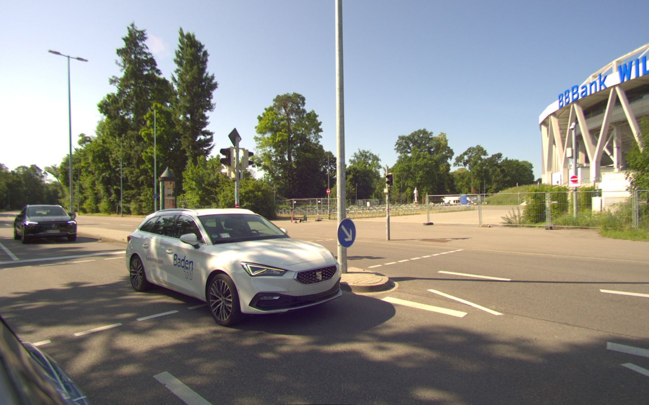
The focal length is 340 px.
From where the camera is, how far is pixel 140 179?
164ft

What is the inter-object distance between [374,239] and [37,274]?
42.6 feet

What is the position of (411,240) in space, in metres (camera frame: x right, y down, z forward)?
(4.30, 1.79, 15.72)

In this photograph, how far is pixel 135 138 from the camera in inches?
2103

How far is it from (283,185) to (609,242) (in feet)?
173

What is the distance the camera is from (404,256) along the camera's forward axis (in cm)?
1026

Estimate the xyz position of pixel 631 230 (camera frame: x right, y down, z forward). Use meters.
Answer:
(14.35, 1.30, 15.48)

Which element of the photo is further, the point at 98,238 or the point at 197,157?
the point at 197,157

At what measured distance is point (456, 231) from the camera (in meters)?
18.6

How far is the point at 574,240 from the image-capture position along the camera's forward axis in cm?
1394

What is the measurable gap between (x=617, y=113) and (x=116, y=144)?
92.4 metres

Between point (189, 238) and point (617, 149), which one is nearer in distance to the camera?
point (189, 238)

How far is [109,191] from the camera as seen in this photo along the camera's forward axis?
61.4 meters

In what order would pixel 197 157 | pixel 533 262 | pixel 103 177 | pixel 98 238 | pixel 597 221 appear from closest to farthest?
pixel 533 262 → pixel 98 238 → pixel 597 221 → pixel 197 157 → pixel 103 177

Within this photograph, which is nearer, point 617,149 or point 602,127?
point 602,127

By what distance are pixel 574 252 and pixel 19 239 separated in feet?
69.8

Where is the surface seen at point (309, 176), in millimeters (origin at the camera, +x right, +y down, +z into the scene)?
(-1789, -4404, 60570)

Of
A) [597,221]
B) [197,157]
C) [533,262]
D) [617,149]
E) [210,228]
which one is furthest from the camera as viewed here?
[617,149]

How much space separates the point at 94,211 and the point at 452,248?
8163 cm

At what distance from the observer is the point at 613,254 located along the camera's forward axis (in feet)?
34.3

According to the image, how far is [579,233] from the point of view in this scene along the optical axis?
52.7 ft

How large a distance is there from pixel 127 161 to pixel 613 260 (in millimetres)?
62461

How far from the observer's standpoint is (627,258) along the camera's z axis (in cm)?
988
